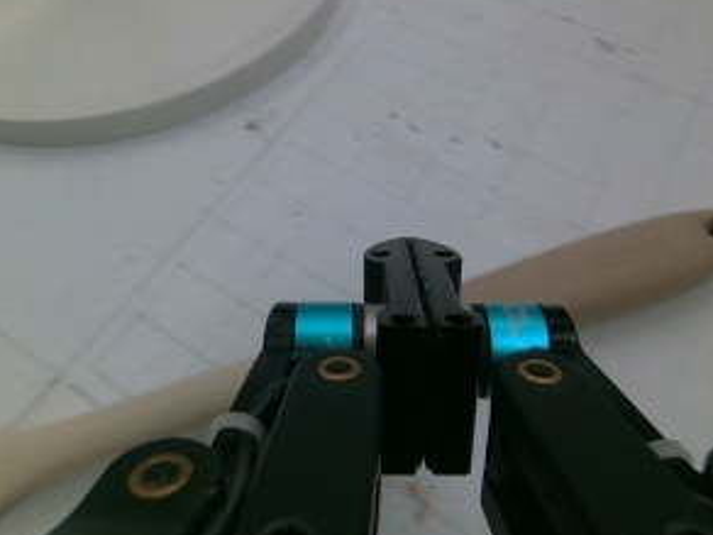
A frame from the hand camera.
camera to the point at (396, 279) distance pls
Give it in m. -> That's 0.093 metres.
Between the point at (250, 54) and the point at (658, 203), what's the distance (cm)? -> Around 15.5 centimetres.
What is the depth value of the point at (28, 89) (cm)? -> Roughly 19.3 centimetres from the viewpoint.
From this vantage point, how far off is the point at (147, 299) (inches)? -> Roughly 6.4 inches from the viewpoint.
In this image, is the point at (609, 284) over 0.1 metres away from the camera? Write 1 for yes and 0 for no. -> 1
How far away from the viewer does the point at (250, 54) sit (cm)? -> 20.0 centimetres or so.
